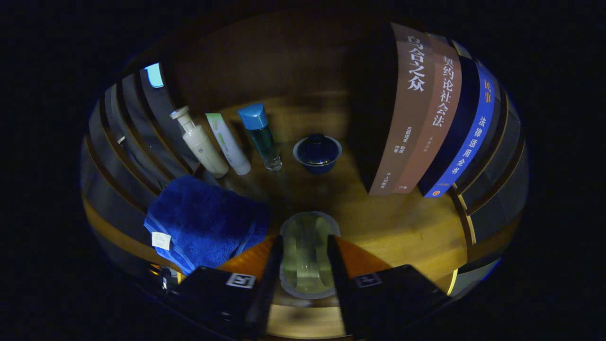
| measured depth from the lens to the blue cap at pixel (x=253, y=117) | 186 mm |
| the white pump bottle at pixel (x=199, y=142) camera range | 220 mm |
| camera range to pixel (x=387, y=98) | 114 mm |
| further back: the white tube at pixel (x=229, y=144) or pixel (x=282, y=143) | pixel (x=282, y=143) |
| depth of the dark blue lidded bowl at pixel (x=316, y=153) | 221 mm |
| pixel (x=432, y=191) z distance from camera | 178 mm |
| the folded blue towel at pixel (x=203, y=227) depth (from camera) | 149 mm |
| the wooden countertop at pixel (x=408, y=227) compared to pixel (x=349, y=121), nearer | the wooden countertop at pixel (x=408, y=227) |
